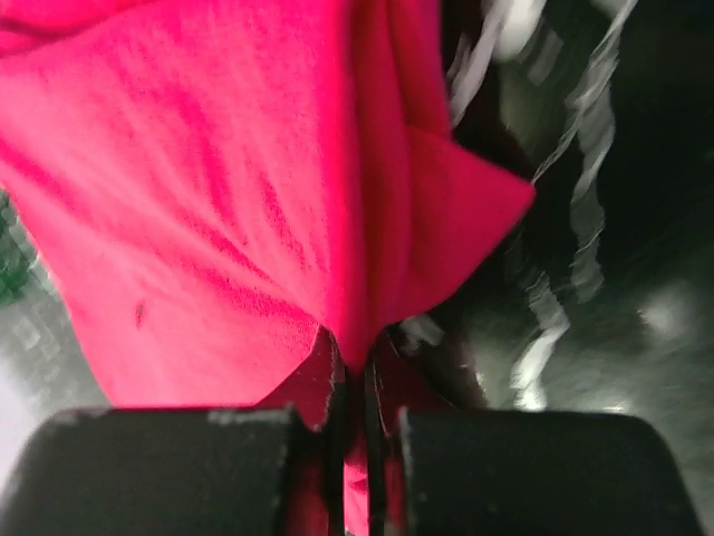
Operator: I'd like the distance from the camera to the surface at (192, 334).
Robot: 175 mm or so.
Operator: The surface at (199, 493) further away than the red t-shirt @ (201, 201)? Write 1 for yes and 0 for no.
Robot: 0
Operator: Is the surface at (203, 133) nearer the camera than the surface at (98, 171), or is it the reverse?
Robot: Closer: the surface at (203, 133)
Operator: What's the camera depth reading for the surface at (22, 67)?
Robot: Looks like 163 mm.
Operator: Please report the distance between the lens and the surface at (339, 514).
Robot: The camera is 68 mm from the surface at (339, 514).
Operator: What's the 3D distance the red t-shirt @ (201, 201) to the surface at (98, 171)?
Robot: About 55 mm apart.
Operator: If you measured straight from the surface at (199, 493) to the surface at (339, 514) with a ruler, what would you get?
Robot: About 44 mm apart.
